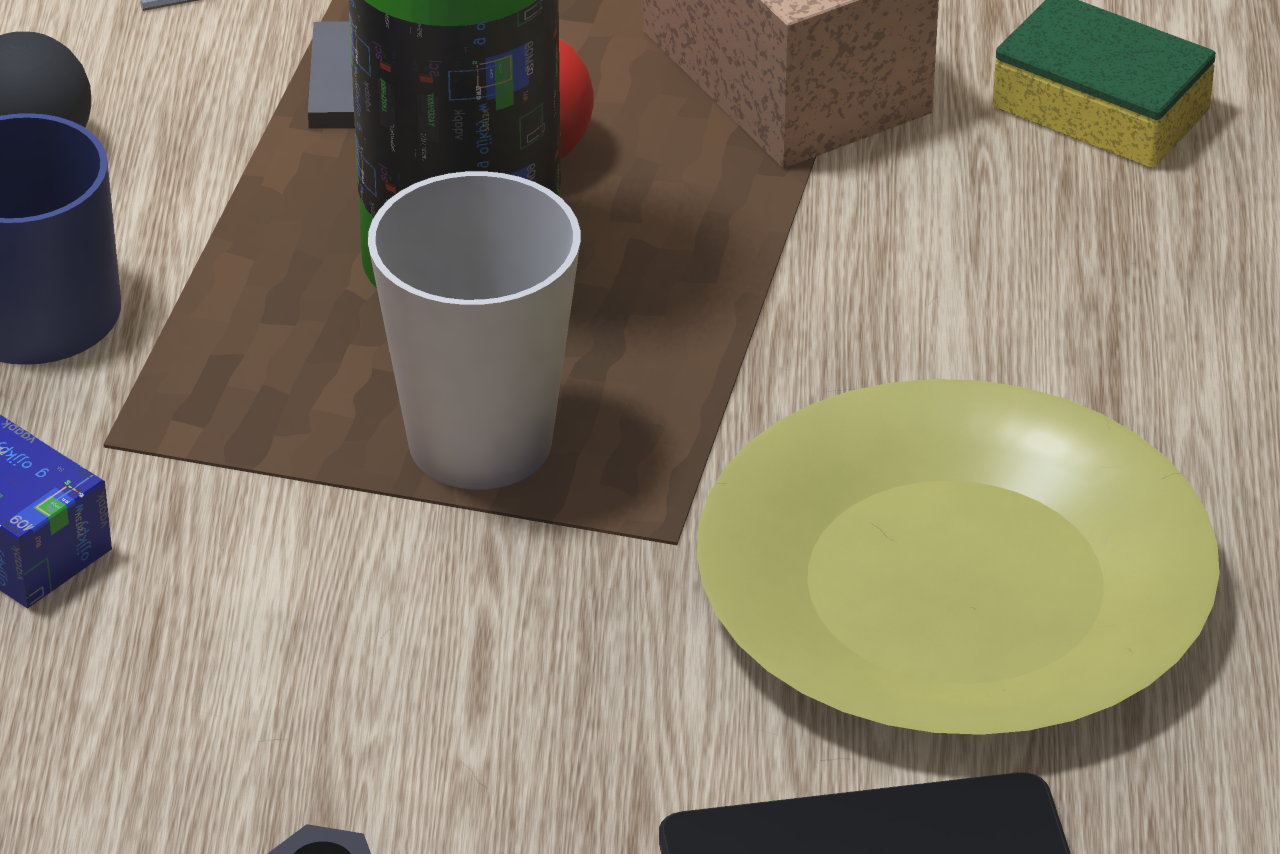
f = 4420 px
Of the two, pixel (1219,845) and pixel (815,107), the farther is pixel (815,107).
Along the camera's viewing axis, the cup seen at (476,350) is 5.8 feet out.
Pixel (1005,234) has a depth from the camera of 6.4 feet.
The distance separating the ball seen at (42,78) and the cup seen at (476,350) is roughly 1.0 feet.
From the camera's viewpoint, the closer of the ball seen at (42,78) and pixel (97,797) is pixel (97,797).
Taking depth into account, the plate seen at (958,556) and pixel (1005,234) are 0.7 feet apart.
